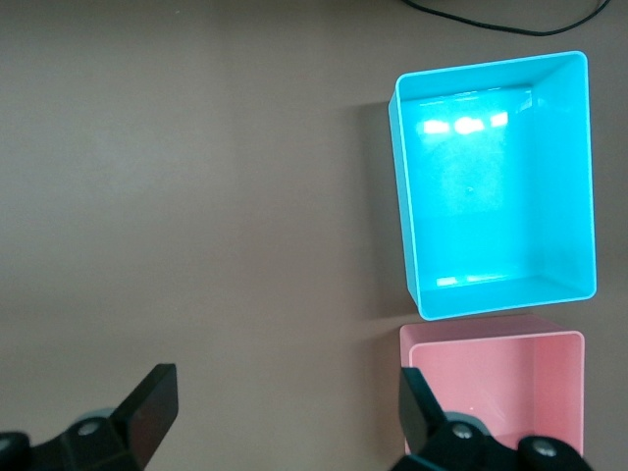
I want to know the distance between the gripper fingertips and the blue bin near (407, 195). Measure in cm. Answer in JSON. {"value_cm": 38.5}
